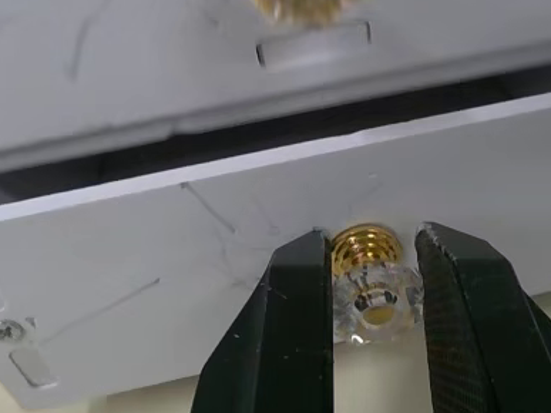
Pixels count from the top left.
Question: How much deeper does the spot at pixel 30,345 sit in the image than the spot at pixel 201,40? Roughly is fine.
Answer: Around 25 millimetres

Question: What's the spatial distance between the spot at pixel 201,40 and the spot at pixel 299,59? Roughly is fine.
Answer: Around 15 millimetres

Question: Report the depth value at the spot at pixel 517,215. Roughly is fine.
Answer: Around 101 millimetres

Question: Please give distance of the spot at pixel 393,161 from the spot at pixel 140,87. Roughly is fine.
Answer: Around 42 millimetres

